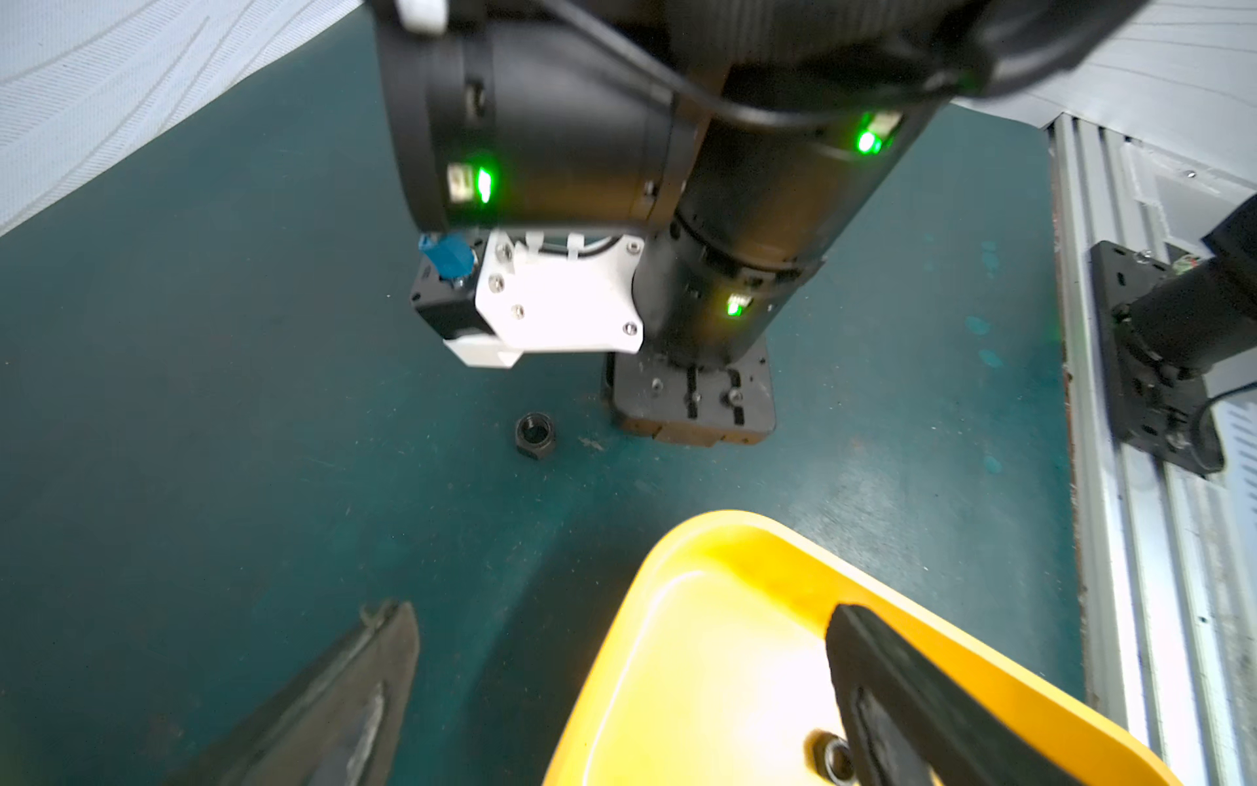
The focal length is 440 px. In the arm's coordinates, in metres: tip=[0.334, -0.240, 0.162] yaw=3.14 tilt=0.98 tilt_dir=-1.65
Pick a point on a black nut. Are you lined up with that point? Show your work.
Black nut: pixel (534, 430)
Where the gripper would land if it went straight down: (591, 636)
Offset right in the picture ~ -0.038 m
Offset up in the picture ~ 0.104 m
Picture right, in the arm's axes = (cos(yaw), sin(yaw)) = (cos(3.14), sin(3.14)) = (-1.000, 0.002)
Picture up, in the arm's axes = (-sin(yaw), cos(yaw)) = (-0.002, -1.000)
Move = offset right * picture right + offset up * picture up = -0.038 * (-1.000, 0.002) + 0.104 * (-0.002, -1.000) = (0.038, -0.104) m
New position = tip + move = (0.334, -0.240) + (0.038, -0.104) = (0.372, -0.344) m
Length of the move = sqrt(0.038**2 + (-0.104)**2) = 0.111 m
Lined up (within 0.02 m)? 0.111 >= 0.02, so no
